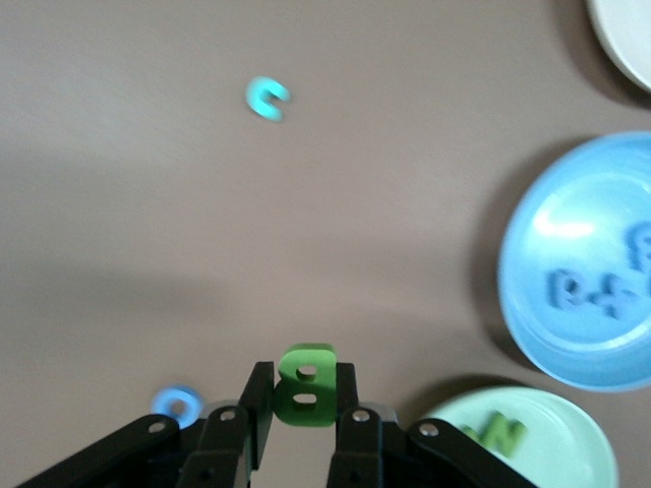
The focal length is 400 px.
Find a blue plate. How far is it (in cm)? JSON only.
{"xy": [575, 258], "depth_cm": 31.5}
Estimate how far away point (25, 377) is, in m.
0.29
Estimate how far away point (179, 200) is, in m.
0.28
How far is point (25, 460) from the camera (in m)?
0.30
